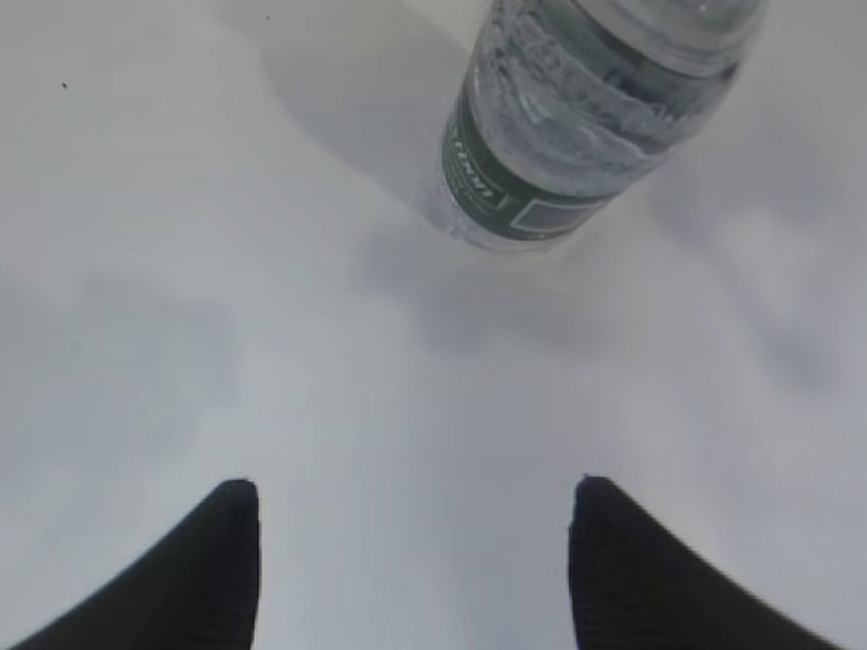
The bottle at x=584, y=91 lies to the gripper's right.
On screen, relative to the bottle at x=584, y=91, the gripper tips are lower.
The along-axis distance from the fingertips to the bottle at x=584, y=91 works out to 60 mm.
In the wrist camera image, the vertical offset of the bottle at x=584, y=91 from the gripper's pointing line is 65 mm up.
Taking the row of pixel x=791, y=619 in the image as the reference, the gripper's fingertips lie above it.
